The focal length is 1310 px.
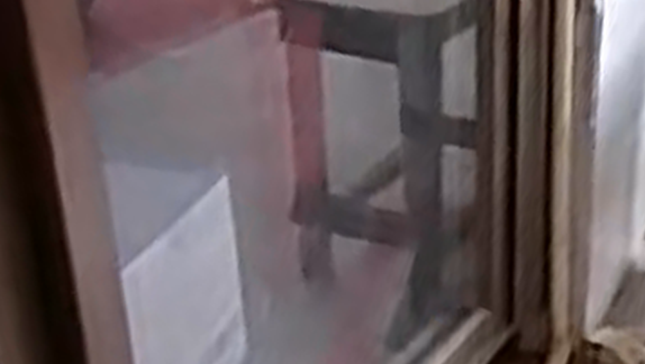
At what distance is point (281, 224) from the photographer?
178.0cm

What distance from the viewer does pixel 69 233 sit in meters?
0.873

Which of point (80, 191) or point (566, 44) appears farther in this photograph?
point (566, 44)

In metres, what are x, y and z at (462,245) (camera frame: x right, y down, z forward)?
(0.163, 0.075, 1.529)

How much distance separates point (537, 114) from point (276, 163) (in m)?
0.425

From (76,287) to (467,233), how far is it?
2.319 feet

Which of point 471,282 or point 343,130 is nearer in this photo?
point 471,282

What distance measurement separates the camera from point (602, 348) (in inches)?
61.91

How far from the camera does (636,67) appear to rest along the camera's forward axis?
1.744m

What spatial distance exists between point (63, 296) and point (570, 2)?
73.8 centimetres

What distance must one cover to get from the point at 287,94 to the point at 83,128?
2.885 feet

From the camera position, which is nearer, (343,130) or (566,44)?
(566,44)

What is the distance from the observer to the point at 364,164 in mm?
1864

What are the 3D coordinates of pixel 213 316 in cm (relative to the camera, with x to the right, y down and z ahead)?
(-9.6, 11.8, 114.6)

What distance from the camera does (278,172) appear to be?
5.755 ft

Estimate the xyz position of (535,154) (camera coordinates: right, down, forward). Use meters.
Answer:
(0.240, -0.031, 1.473)

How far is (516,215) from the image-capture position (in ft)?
4.886

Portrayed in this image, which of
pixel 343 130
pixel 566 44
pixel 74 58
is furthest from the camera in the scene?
pixel 343 130

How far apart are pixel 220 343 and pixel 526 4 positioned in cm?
50.5

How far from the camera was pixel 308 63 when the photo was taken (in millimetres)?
1716

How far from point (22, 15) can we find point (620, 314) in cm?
117.5

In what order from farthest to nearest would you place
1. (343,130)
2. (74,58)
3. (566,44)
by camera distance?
1. (343,130)
2. (566,44)
3. (74,58)

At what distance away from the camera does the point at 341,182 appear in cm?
183.0
